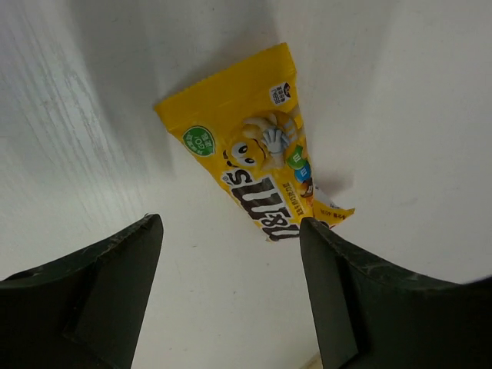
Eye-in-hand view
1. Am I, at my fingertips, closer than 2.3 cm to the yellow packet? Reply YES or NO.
NO.
